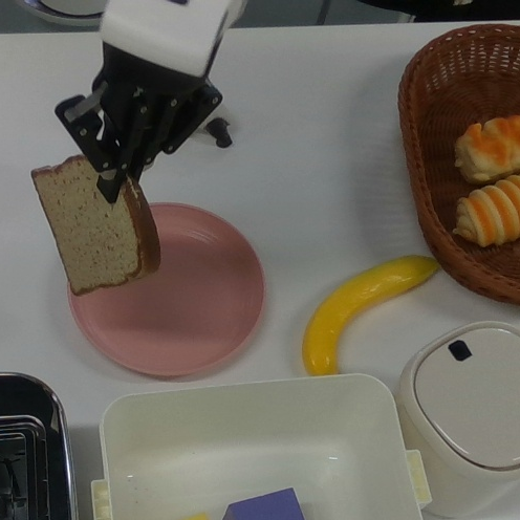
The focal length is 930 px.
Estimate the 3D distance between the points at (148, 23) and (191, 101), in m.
0.17
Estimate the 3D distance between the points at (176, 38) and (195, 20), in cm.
1.6
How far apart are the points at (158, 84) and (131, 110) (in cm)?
4.3
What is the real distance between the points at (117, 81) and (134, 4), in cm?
9.8
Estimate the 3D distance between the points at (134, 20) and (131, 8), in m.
0.007
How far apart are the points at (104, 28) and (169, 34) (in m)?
0.04
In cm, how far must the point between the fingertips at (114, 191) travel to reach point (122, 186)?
0.8
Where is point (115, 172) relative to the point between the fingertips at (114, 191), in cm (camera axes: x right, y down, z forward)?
0.2, -0.8, -3.2
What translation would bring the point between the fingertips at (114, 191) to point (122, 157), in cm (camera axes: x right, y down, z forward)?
0.8, -1.4, -5.2
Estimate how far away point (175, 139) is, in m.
0.70
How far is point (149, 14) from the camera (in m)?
0.52
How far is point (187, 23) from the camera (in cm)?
52.0
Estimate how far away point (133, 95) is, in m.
0.63
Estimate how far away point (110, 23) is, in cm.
51.9
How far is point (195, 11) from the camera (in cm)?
52.4
